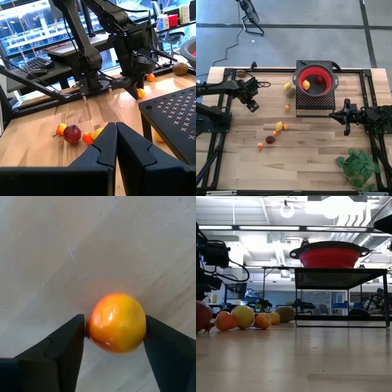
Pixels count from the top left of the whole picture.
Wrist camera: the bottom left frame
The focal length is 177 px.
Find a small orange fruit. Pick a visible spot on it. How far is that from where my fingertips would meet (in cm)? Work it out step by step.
Where the fingertips would meet: pixel (114, 326), depth ≈ 11.0 cm
Small orange fruit: pixel (116, 322), depth ≈ 8.3 cm
Ahead = object depth - fingertip depth = 8.3 - 11.0 = -2.7 cm
Right of the fingertips ≈ -0.1 cm
Down from the fingertips ≈ -0.6 cm
Distance = sqrt(ahead^2 + right^2 + down^2) = sqrt((-2.7)^2 + (-0.1)^2 + (-0.6)^2) = 2.8 cm
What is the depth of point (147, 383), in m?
0.120
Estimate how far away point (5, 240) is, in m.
0.102
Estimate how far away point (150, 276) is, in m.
0.103
